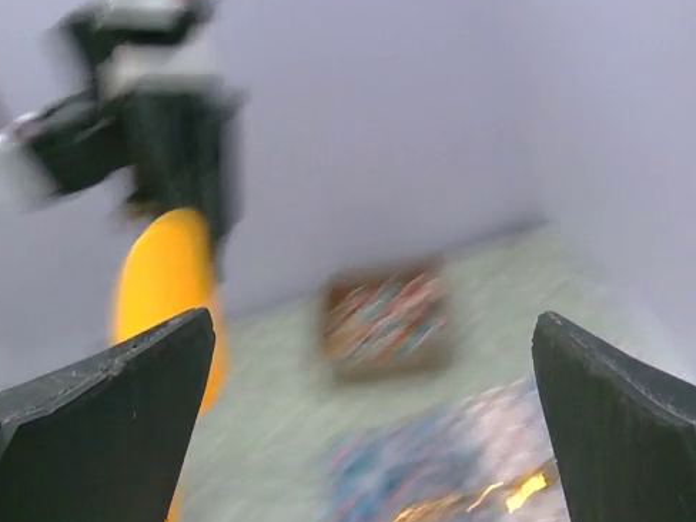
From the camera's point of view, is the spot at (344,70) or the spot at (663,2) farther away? spot at (344,70)
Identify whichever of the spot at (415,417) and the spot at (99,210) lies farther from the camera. spot at (99,210)
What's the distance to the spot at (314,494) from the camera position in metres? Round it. 0.66
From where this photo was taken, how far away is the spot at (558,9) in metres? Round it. 0.62
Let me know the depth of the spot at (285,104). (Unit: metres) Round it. 0.81
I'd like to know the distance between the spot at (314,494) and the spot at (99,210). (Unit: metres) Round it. 0.53
